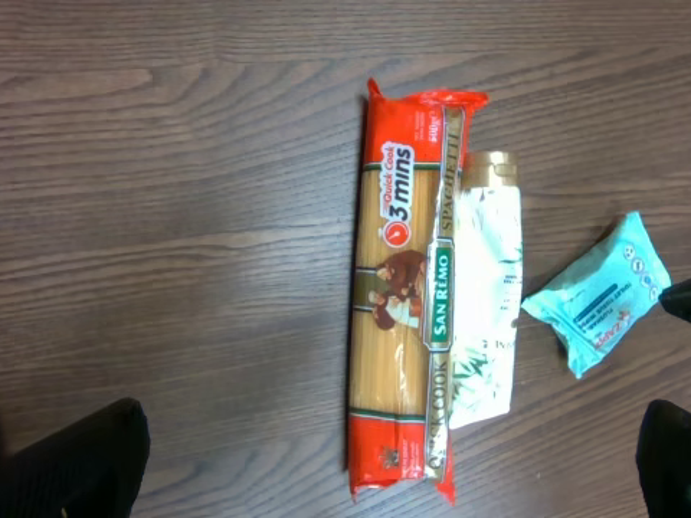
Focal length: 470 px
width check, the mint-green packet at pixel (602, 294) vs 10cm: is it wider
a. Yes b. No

b

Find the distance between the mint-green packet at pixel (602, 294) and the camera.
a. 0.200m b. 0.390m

b

